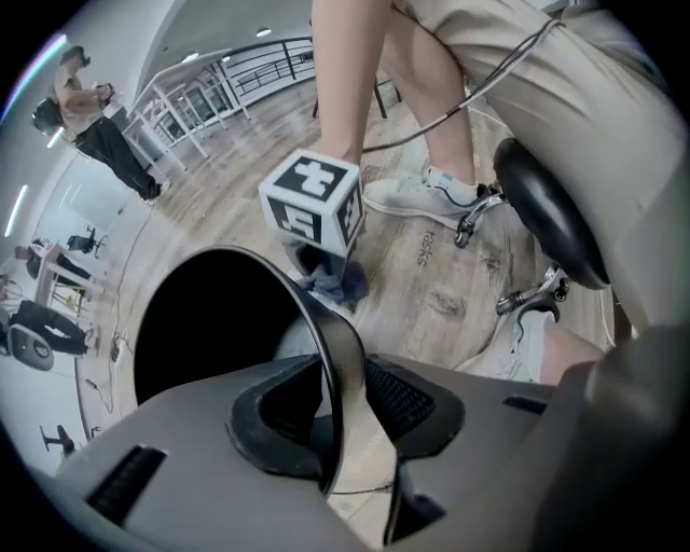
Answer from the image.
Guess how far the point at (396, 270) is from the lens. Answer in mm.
349 millimeters.

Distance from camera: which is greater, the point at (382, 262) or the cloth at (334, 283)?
The point at (382, 262).

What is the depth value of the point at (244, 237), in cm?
45.5 centimeters.

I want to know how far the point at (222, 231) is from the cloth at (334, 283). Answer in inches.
20.4 inches.

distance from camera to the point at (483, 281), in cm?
30.8 centimeters.

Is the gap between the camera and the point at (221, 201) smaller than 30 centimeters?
No.

